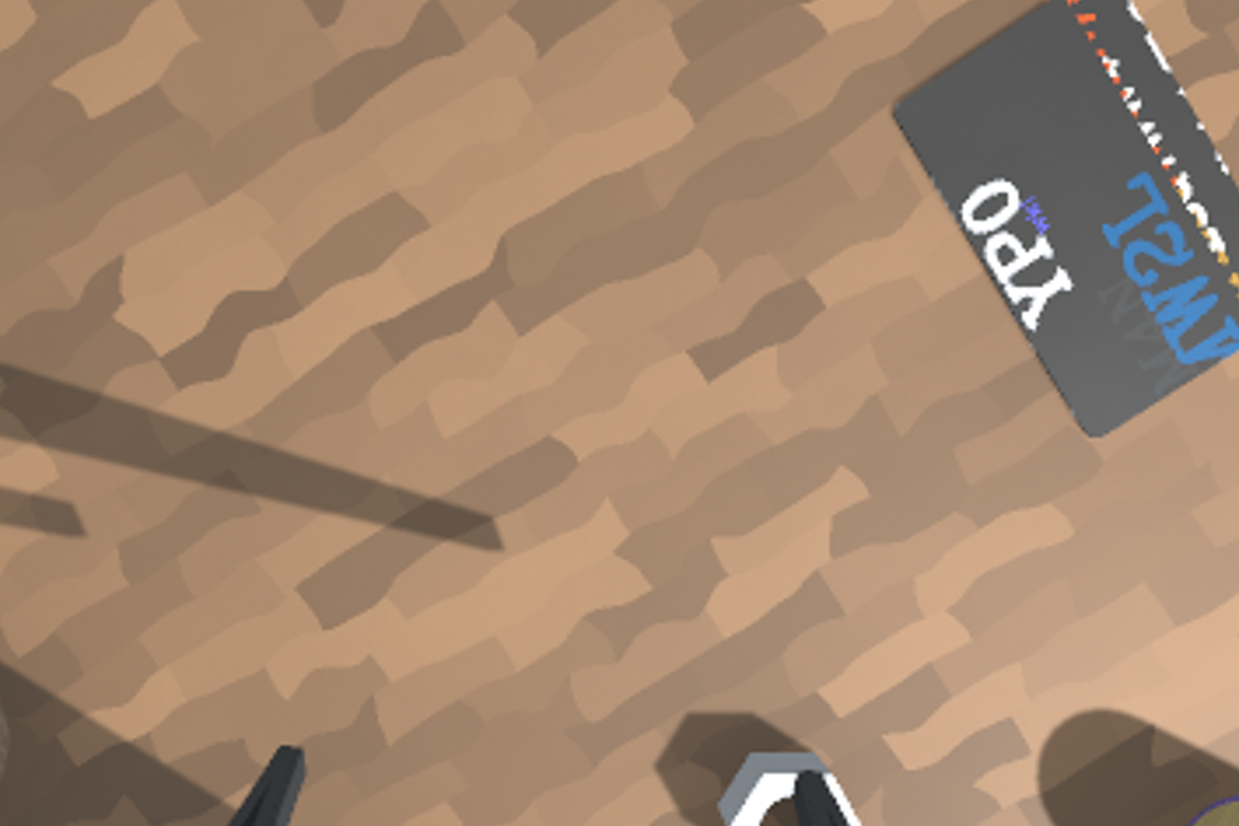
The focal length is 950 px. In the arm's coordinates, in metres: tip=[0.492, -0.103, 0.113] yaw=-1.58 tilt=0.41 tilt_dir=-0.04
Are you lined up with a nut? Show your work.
Nut: at (754, 796)
Where the gripper would land: (549, 688)
Gap right in the image ≈ 0.045 m
Gap up in the image ≈ -0.019 m
Image right, in the arm's axes = (cos(yaw), sin(yaw)) = (cos(-1.58), sin(-1.58)) = (-0.009, -1.000)
Image up, in the arm's axes = (-sin(yaw), cos(yaw)) = (1.000, -0.009)
Move = gap right × image right + gap up × image up = 0.045 × (-0.009, -1.000) + (-0.019) × (1.000, -0.009) = (-0.019, -0.045) m
Target = tip + move = (0.492, -0.103) + (-0.019, -0.045) = (0.473, -0.148) m
Distance to move = √((-0.019)² + (-0.045)²) = 0.049 m
Lined up (within 0.02 m)? 0.049 ≥ 0.02, so no
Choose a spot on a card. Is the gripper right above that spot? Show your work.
Card: at (1097, 204)
Where the gripper would land: (549, 688)
Gap right in the image ≈ 0.113 m
Gap up in the image ≈ 0.113 m
Image right, in the arm's axes = (cos(yaw), sin(yaw)) = (cos(-1.58), sin(-1.58)) = (-0.009, -1.000)
Image up, in the arm's axes = (-sin(yaw), cos(yaw)) = (1.000, -0.009)
Move = gap right × image right + gap up × image up = 0.113 × (-0.009, -1.000) + 0.113 × (1.000, -0.009) = (0.112, -0.114) m
Target = tip + move = (0.492, -0.103) + (0.112, -0.114) = (0.604, -0.217) m
Distance to move = √(0.112² + (-0.114)²) = 0.160 m
Lined up (within 0.02 m)? 0.160 ≥ 0.02, so no
